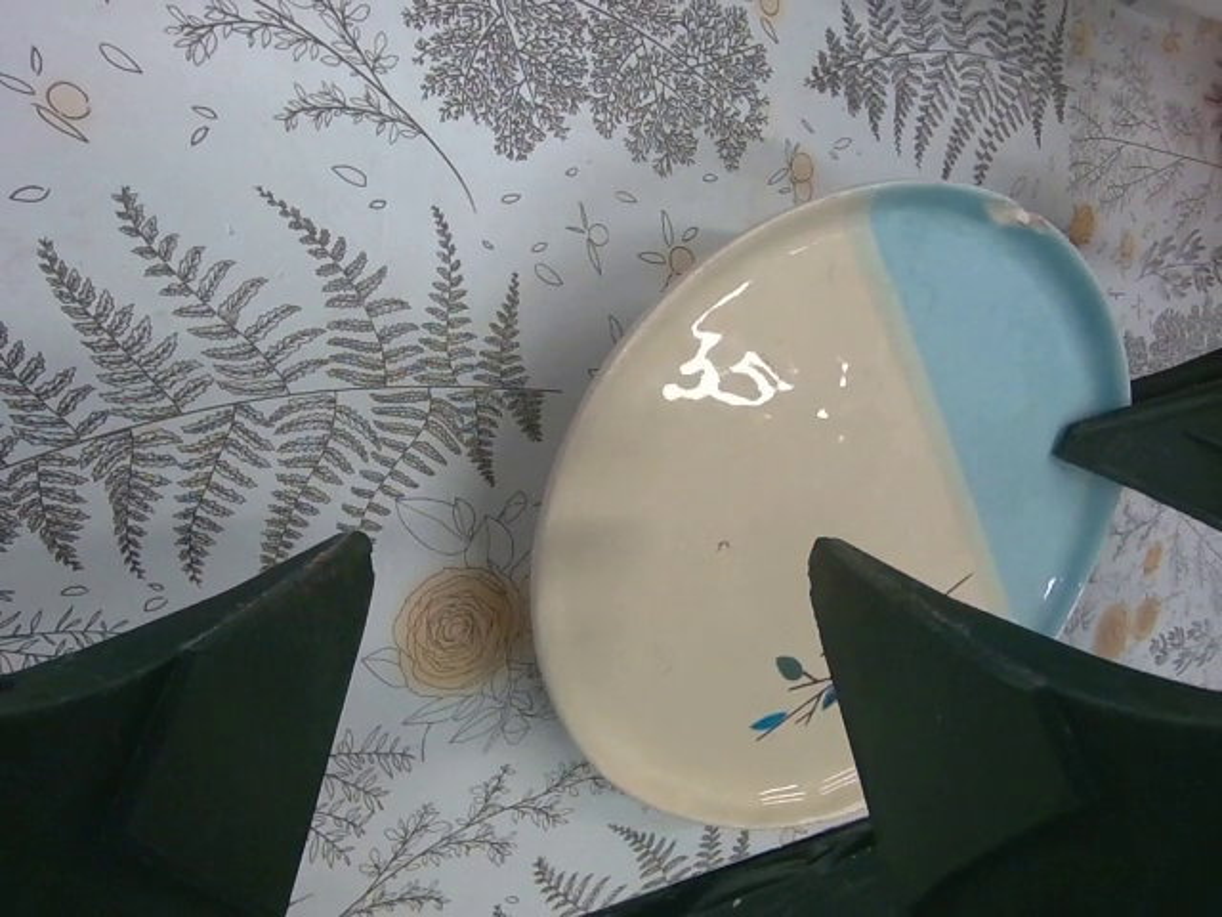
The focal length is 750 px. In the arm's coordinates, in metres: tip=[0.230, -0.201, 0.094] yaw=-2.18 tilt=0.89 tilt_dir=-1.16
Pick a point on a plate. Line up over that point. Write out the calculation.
Plate: at (867, 377)
Where the gripper would land: (446, 493)
Offset right in the image ≈ 0.106 m
Offset up in the image ≈ 0.033 m
Image right, in the arm's axes = (cos(yaw), sin(yaw)) = (cos(-2.18), sin(-2.18)) = (-0.572, -0.820)
Image up, in the arm's axes = (-sin(yaw), cos(yaw)) = (0.820, -0.572)
Move = offset right * image right + offset up * image up = 0.106 * (-0.572, -0.820) + 0.033 * (0.820, -0.572) = (-0.034, -0.106) m
Target = tip + move = (0.230, -0.201) + (-0.034, -0.106) = (0.196, -0.307) m
Distance to move = sqrt((-0.034)^2 + (-0.106)^2) = 0.111 m
Lined up before moving (within 0.02 m)? 0.111 >= 0.02, so no
